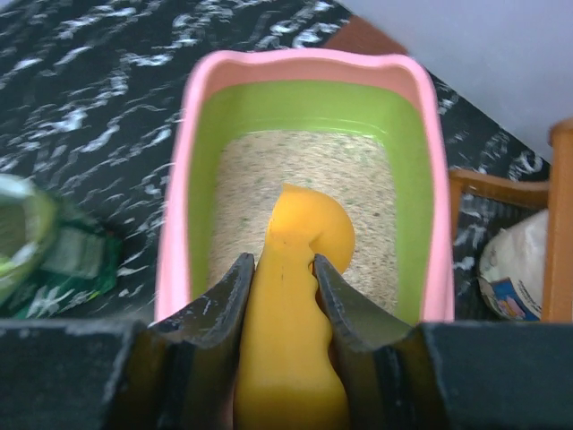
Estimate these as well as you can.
The surface at [162, 378] nearer to the lens than the surface at [383, 24]? Return JSON.
=> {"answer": true}
How far is the surface at [488, 176] beyond the surface at [291, 201] as seen from the camera, in centimeters? Roughly is fine. Return JSON.
=> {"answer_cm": 24}
So how far is the surface at [147, 88] from the surface at [221, 120], in centimeters? Roughly is fine. Return JSON.
=> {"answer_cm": 15}
How far is the surface at [221, 120] from where the picture was taken, in centimeters? Roughly is fine. Return JSON.
=> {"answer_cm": 43}
How far off is the surface at [147, 88] from whoever took this picture, in centimeters? Roughly is fine. Return JSON.
=> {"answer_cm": 50}
Depth reading at the surface at [106, 228], in centimeters? Roughly is fine. Return JSON.
=> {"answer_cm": 44}
How much is the distance from the surface at [162, 378] to the surface at [488, 176], in centimeters? Roughly is fine. Return JSON.
=> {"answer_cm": 45}
